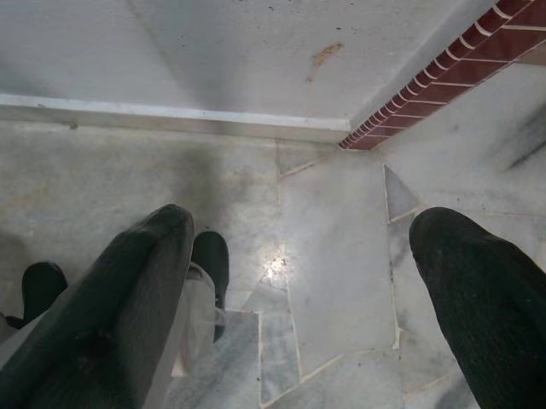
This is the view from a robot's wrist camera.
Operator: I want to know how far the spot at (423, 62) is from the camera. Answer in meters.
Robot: about 0.362 m
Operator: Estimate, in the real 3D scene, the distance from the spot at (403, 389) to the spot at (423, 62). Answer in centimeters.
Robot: about 60.5 cm
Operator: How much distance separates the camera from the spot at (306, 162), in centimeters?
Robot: about 67.4 cm
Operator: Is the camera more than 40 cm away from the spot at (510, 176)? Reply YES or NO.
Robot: YES
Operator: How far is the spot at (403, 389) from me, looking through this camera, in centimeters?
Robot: about 66.6 cm
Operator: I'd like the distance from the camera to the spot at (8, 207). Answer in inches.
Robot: about 24.8 in
